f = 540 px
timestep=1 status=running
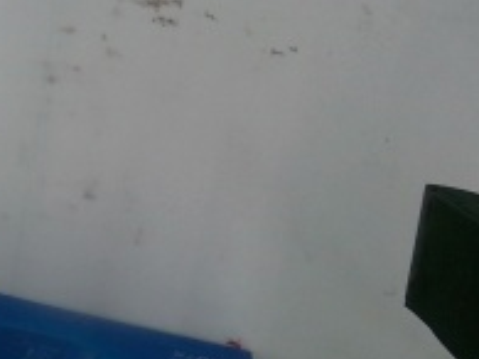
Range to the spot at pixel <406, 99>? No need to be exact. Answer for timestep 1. about 0.33 m
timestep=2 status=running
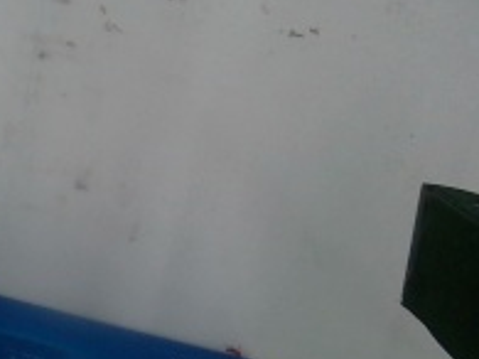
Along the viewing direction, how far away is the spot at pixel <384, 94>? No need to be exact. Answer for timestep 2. about 0.30 m
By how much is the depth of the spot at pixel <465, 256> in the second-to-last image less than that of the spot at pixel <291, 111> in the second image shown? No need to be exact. 0.20 m
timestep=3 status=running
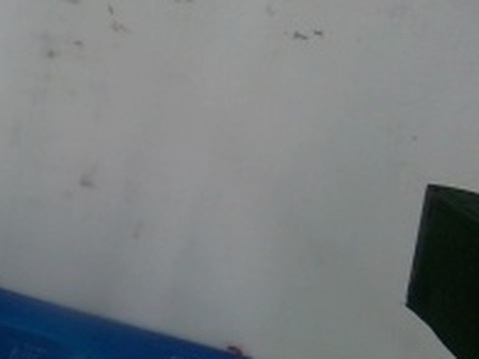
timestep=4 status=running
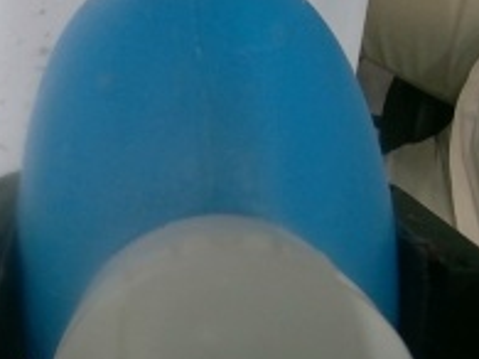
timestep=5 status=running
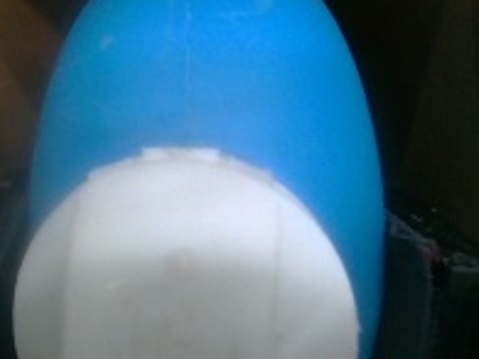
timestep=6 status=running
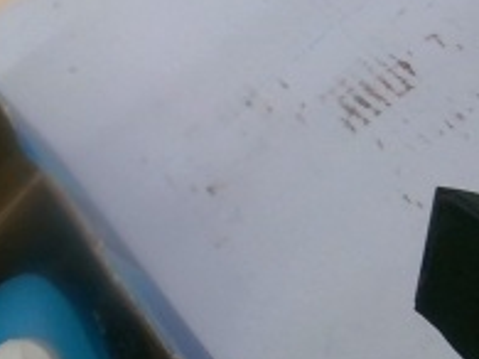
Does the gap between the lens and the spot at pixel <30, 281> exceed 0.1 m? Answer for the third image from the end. no
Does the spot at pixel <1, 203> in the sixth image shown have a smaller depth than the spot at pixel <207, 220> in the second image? no
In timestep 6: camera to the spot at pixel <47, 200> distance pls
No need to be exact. about 0.26 m
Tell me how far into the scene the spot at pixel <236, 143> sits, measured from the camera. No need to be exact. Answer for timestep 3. about 0.30 m
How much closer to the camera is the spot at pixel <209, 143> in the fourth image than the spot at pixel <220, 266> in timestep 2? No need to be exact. 0.23 m
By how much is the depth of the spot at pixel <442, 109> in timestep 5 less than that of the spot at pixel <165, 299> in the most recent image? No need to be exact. 0.27 m
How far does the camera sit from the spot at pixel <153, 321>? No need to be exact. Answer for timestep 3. about 0.31 m
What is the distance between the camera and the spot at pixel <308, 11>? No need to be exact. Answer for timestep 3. about 0.29 m
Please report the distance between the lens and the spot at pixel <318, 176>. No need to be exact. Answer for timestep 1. about 0.33 m
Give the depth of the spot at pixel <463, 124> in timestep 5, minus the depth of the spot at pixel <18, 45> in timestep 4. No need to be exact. -0.18 m
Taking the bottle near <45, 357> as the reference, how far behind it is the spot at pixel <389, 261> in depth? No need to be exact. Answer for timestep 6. about 0.21 m
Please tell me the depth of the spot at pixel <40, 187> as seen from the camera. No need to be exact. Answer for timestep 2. about 0.29 m
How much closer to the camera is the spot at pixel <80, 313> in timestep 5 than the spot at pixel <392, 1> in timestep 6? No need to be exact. 0.40 m
